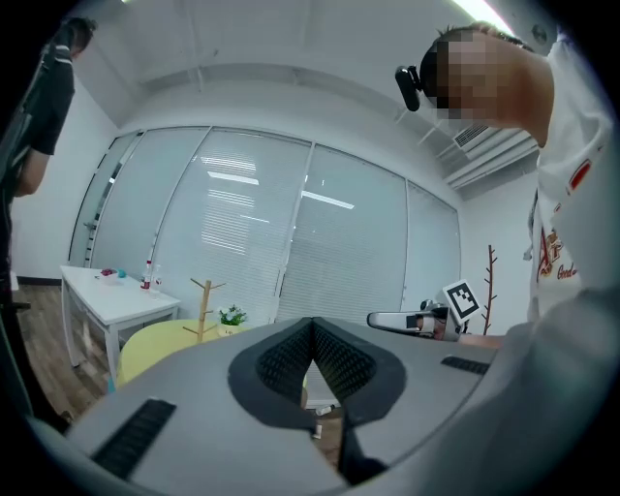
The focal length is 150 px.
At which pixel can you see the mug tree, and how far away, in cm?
[203, 304], 47.1 cm

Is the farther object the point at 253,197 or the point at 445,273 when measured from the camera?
the point at 445,273

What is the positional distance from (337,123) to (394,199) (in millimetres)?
1077

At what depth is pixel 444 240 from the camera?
142.8 centimetres

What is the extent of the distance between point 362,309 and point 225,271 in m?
1.11

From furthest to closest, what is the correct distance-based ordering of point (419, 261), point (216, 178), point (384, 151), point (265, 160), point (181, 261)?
point (384, 151) → point (419, 261) → point (265, 160) → point (216, 178) → point (181, 261)

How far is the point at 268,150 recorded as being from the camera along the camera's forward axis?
1176 millimetres

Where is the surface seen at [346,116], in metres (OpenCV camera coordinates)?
(0.446, -1.600, 1.410)

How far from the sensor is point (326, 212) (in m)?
1.18

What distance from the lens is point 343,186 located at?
1248mm

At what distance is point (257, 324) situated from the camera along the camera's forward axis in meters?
0.96

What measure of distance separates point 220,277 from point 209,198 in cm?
64.2

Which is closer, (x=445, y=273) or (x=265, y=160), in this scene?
(x=265, y=160)

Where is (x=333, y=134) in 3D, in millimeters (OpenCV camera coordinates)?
(255, -1211, 1326)

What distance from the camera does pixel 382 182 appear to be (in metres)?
1.34

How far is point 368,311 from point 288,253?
2.686 feet

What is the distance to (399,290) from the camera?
1198 millimetres

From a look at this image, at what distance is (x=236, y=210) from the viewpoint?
3.439 ft
